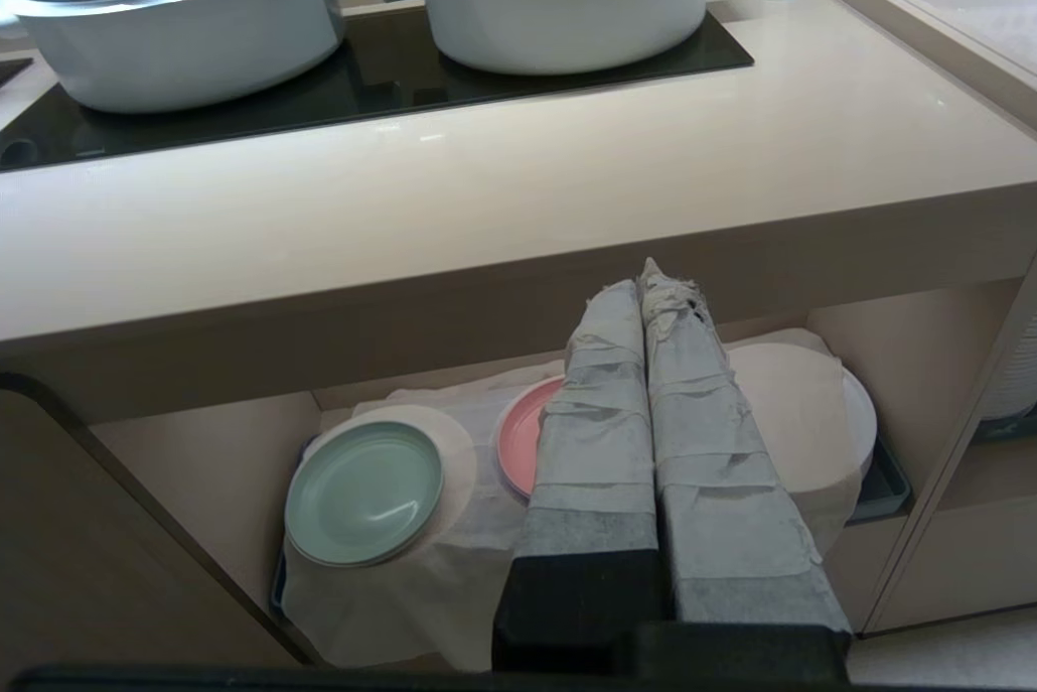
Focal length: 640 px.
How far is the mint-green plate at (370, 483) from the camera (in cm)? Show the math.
Real size ≈ 19.2 cm
Endpoints: (320, 562), (408, 425)
Size in pixels = √((408 - 320)² + (562 - 425)²) = 163 px
Distance = focal length · real size / size in pixels = 640 · 19.2 / 163 = 75.4 cm
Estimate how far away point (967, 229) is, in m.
0.480
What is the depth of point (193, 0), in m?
0.597
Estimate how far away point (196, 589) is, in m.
0.649
